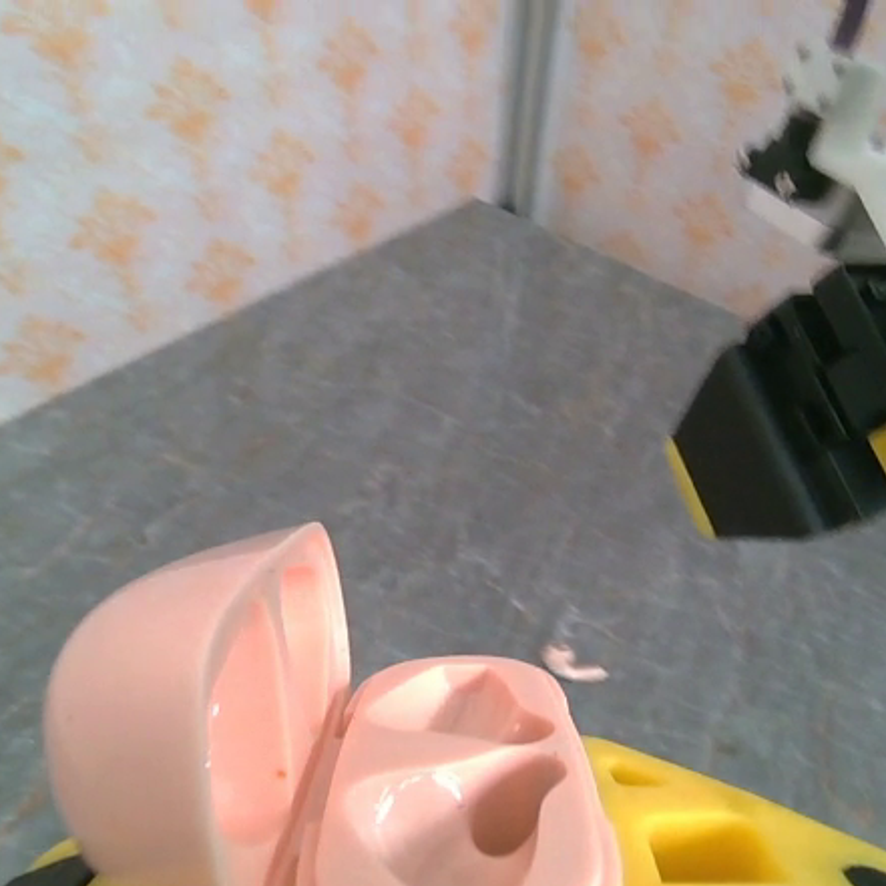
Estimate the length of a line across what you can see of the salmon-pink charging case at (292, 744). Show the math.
True size ≈ 4.2 cm
Endpoints: (47, 744), (579, 744)
Apparent size = 579 − 47 = 532 px
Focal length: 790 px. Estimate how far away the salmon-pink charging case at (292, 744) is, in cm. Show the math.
Distance = focal length × true size ÷ apparent size = 790 × 4.2 ÷ 532 = 6.2 cm
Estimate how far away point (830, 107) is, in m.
0.22
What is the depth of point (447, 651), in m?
0.41
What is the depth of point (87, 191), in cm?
49.1
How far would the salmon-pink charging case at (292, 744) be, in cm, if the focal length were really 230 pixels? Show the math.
Distance = focal length × true size ÷ apparent size = 230 × 4.2 ÷ 532 = 1.8 cm
